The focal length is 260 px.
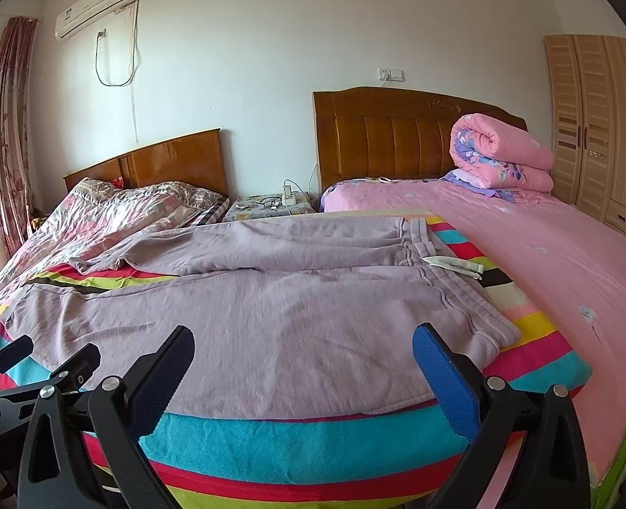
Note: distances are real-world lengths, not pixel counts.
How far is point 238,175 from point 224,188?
0.128 metres

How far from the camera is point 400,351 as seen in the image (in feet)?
0.843

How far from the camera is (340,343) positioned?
0.911 ft

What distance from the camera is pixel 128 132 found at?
4.591 ft

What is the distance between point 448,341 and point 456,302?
7.4cm

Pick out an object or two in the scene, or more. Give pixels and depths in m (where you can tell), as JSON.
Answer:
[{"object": "rolled pink quilt", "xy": [499, 155], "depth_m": 1.043}, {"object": "wardrobe", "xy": [597, 125]}, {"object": "nightstand", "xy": [268, 205], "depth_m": 1.473}, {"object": "pink bed", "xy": [559, 271]}, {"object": "white drawstring", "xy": [452, 265], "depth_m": 0.381}]

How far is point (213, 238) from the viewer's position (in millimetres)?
563

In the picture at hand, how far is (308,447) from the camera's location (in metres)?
0.180

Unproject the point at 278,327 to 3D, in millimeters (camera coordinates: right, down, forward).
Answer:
(-41, 87, 306)

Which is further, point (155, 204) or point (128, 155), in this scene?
point (128, 155)

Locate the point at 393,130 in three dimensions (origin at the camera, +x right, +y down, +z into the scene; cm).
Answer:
(49.2, -75.0, 143.2)

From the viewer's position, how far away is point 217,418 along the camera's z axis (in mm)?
201

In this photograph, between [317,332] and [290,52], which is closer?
[317,332]

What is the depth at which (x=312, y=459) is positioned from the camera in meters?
0.170

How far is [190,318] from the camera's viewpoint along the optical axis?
1.073ft

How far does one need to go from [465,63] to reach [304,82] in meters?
1.244

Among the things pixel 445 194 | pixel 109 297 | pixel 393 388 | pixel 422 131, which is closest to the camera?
pixel 393 388

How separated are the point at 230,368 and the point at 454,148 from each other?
168.9cm
